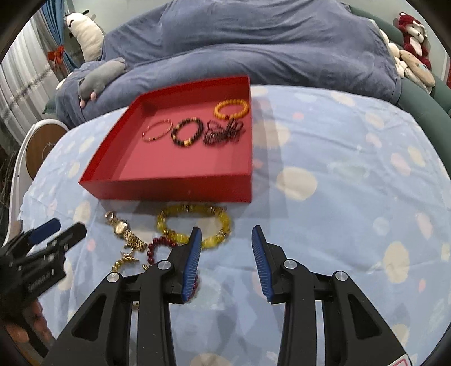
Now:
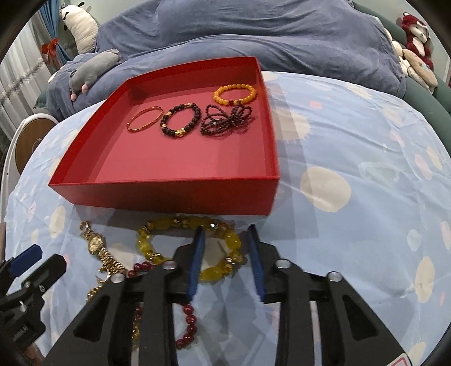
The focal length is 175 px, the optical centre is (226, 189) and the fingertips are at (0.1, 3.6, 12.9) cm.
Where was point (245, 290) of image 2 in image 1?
[234, 254]
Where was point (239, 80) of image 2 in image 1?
[235, 96]
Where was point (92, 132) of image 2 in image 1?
[113, 141]
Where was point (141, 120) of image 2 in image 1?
[154, 131]
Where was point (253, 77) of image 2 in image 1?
[246, 93]
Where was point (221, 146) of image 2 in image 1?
[219, 153]
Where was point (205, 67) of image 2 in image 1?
[207, 85]
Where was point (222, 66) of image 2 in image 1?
[221, 85]
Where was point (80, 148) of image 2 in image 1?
[104, 153]
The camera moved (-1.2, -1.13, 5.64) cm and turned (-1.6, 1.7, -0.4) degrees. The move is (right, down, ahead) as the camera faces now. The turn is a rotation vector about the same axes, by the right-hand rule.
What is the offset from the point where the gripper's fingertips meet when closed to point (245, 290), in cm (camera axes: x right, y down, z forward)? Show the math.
In image 1: (234, 254)
Lens distortion: too large to triangulate
Depth by eye ≈ 10.4 cm
Right of the camera ≈ 1.3 cm
Down from the camera ≈ 6.8 cm
Offset = (right, down, depth) − fingertips = (1.3, 6.8, 10.4) − (0.1, 3.6, 12.9) = (1.2, 3.2, -2.5) cm
Between the fingers? no
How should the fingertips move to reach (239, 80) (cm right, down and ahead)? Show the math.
In image 1: (235, 96)
Lens distortion: too large to triangulate
Depth by eye ≈ 24.5 cm
Right of the camera ≈ 2.1 cm
Down from the camera ≈ -17.9 cm
Offset = (right, down, depth) − fingertips = (2.1, -17.9, 24.5) − (0.1, 3.6, 12.9) = (2.0, -21.5, 11.6) cm
Between the fingers? no
